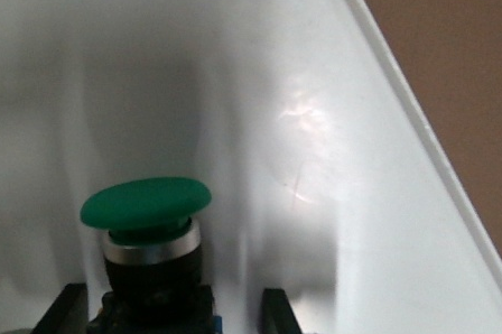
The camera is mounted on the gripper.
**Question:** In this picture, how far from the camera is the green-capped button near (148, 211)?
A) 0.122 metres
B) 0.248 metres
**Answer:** A

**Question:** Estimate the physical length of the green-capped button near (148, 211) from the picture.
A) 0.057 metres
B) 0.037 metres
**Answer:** B

